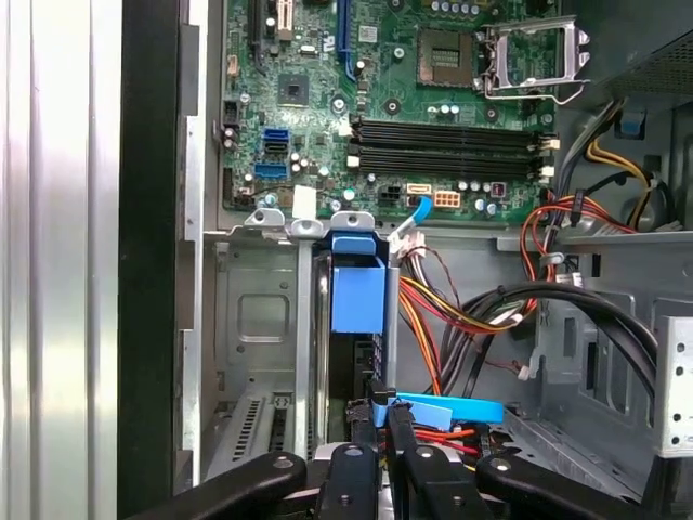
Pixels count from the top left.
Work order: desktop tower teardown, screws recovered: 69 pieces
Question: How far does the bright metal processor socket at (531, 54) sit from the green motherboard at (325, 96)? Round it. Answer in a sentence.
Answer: As the crow flies, the green motherboard at (325, 96) to the bright metal processor socket at (531, 54) is 16cm.

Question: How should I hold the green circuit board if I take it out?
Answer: By its edges, while grounded

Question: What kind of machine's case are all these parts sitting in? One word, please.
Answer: Computer

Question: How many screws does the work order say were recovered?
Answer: 69 pieces

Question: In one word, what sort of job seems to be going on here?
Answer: Disassembly

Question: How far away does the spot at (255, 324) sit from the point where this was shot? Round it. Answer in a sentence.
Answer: Seen from the camera, the spot at (255, 324) lies at a depth of 32cm.

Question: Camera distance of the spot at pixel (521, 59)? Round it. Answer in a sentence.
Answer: Relative to the camera, the spot at pixel (521, 59) sits at a depth of 32cm.

